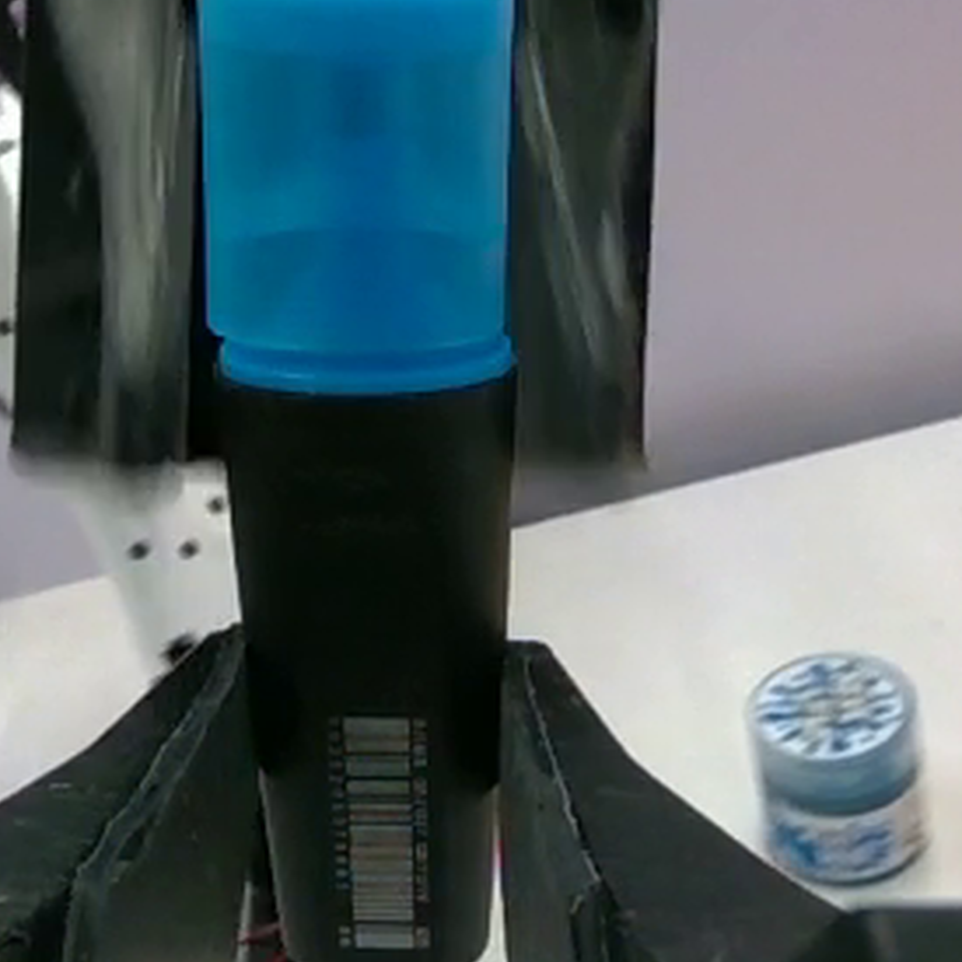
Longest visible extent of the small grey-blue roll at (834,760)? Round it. close to 9 cm
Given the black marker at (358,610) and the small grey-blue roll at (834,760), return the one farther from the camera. Farther: the small grey-blue roll
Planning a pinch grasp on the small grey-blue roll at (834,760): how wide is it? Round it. Around 6 cm, I'd say.
